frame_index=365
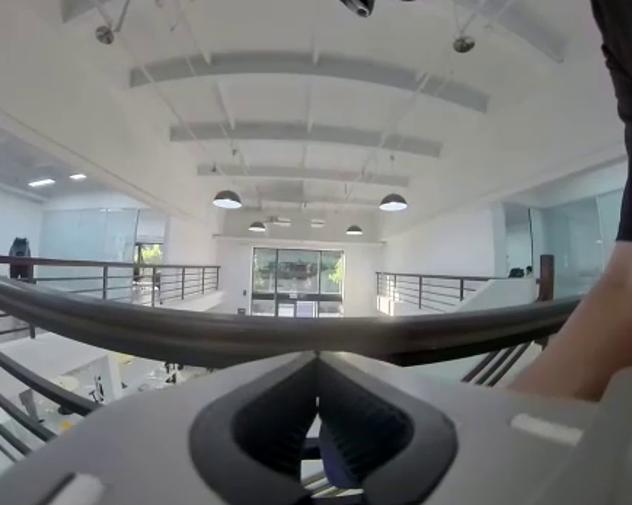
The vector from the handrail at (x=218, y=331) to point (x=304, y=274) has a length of seven hundred forty centimetres.
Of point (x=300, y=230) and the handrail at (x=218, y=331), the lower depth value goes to the handrail at (x=218, y=331).
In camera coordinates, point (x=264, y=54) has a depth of two hundred nineteen centimetres.
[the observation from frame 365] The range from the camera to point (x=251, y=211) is seven hundred thirty-one centimetres.
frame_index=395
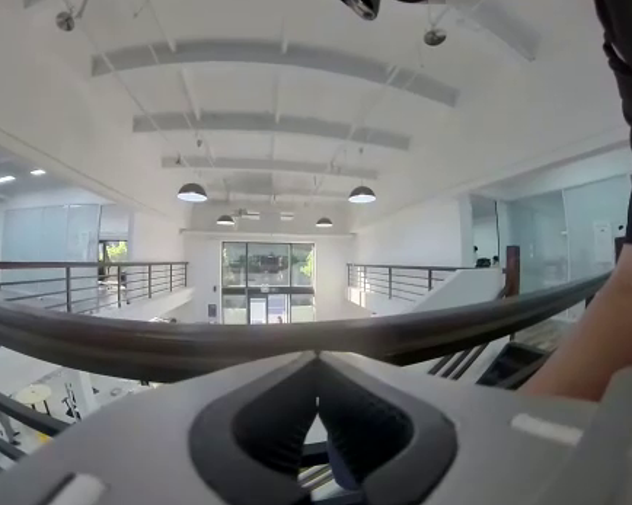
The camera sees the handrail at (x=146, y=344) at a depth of twenty-three centimetres.
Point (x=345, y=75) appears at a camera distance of two hundred thirty-eight centimetres.
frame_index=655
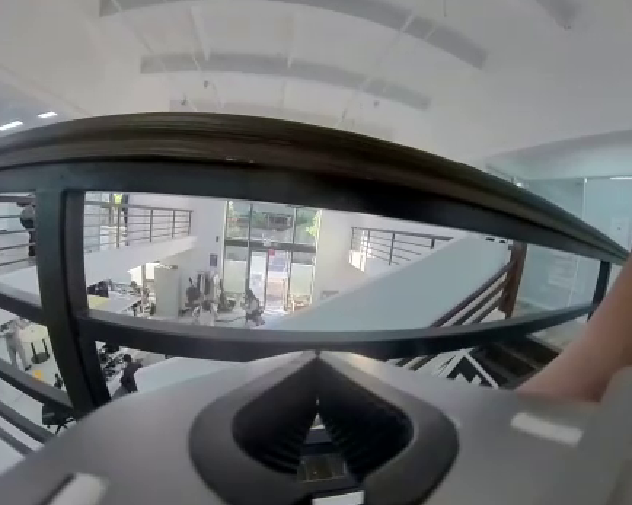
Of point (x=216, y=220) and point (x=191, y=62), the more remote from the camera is point (x=216, y=220).
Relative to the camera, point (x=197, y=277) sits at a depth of seven hundred twenty-three centimetres.
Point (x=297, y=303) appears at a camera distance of eight hundred thirty-one centimetres.
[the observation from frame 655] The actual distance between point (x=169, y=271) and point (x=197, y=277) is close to one hundred two centimetres.
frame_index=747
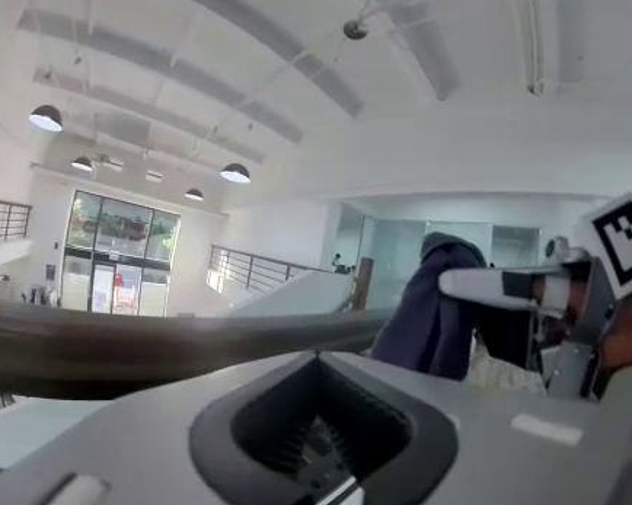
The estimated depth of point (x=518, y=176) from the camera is one hundred seventy-four centimetres.
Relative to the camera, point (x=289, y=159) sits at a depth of four hundred forty-five centimetres.
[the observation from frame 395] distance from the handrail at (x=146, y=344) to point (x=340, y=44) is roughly three hundred twenty-five centimetres
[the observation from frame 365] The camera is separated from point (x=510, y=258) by four hundred sixteen centimetres.
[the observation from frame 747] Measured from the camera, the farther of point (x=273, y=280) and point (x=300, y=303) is point (x=273, y=280).
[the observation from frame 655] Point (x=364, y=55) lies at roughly two hundred sixty-six centimetres from the camera.
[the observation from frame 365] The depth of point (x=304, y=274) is seven hundred sixty-four centimetres.
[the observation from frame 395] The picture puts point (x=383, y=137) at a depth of three hundred ninety-four centimetres.
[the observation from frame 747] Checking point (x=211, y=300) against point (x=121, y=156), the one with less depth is point (x=121, y=156).
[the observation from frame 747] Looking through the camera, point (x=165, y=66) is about two hundred thirty-three centimetres away.
